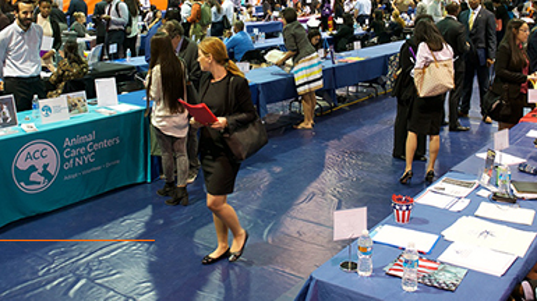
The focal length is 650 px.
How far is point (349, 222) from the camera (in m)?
2.617
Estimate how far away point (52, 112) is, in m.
4.820
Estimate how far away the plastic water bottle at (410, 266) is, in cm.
243.2
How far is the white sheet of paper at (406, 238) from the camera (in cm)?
288.1
